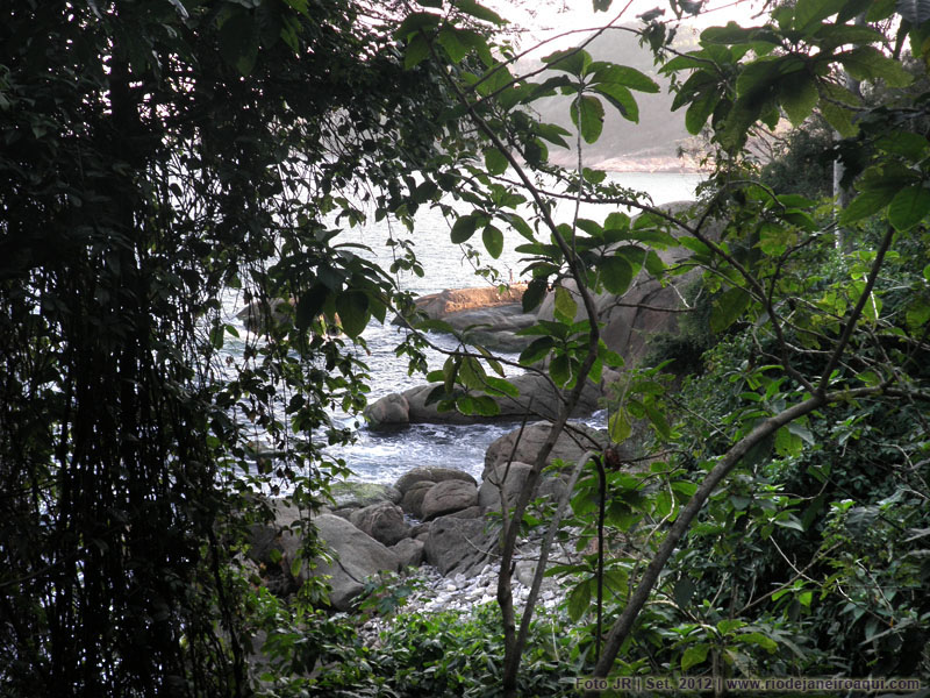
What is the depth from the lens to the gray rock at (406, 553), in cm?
658.4
